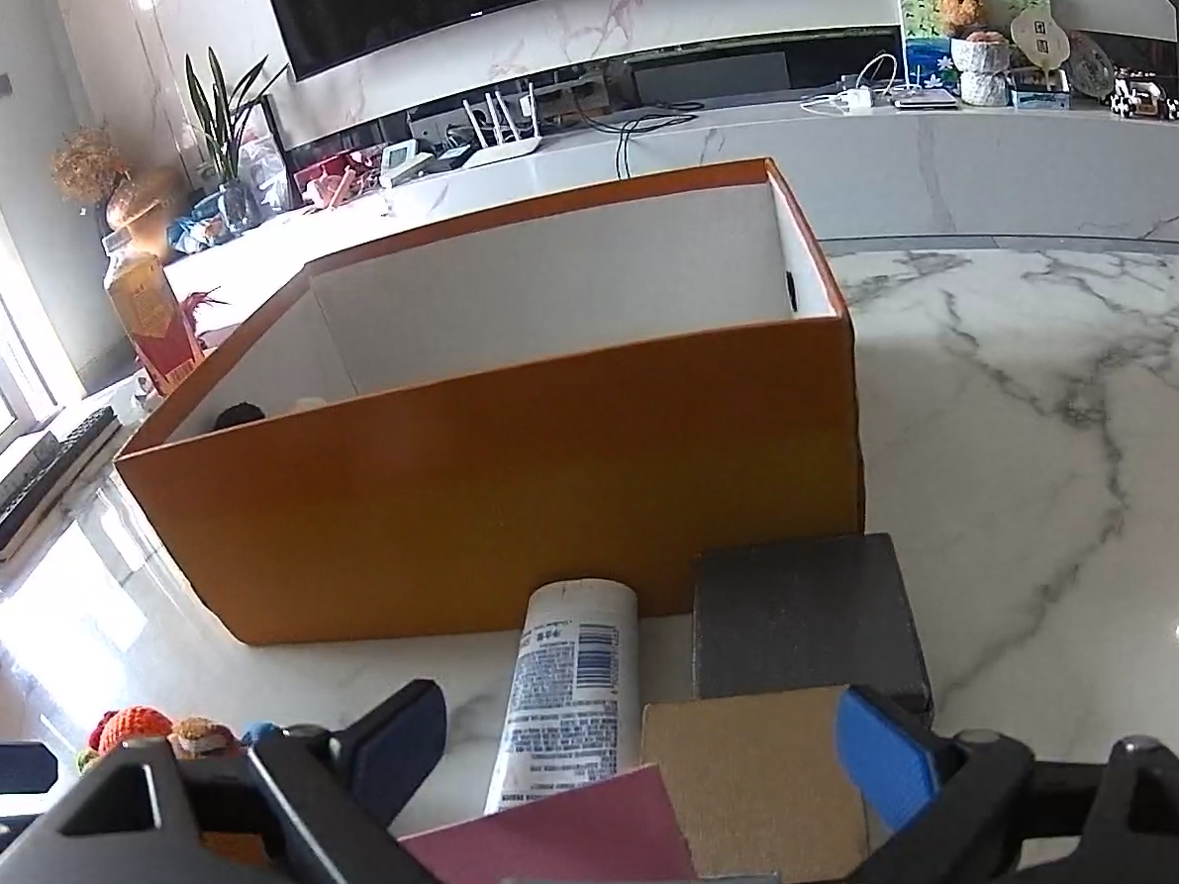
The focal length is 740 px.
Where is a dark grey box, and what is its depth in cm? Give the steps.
Pixel: (806, 624)
Edge pixels: (693, 630), (917, 630)
Size in the image = 917 - 693 = 224 px
Actual size ≈ 7.2 cm
Distance from the camera = focal length × actual size / size in the image = 740 × 7.2 / 224 = 23.8 cm
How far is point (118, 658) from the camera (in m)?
0.337
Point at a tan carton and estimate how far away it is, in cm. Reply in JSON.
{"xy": [761, 777], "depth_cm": 17.9}
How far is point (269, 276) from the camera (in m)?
1.957
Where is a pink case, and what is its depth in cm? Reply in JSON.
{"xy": [558, 827], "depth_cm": 13.4}
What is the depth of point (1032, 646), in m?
0.239
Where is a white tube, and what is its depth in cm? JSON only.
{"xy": [573, 693], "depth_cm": 24.1}
